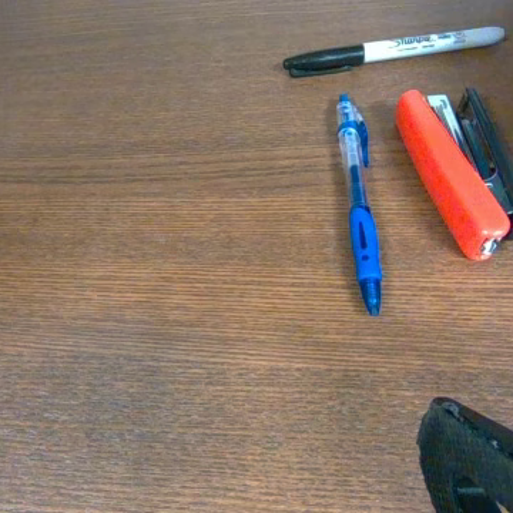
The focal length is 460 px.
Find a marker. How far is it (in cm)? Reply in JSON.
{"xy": [337, 59], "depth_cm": 29.6}
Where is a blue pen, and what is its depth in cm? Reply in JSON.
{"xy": [352, 128], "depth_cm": 26.1}
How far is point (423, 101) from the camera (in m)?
0.249
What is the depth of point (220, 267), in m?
0.237
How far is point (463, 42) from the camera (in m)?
0.288
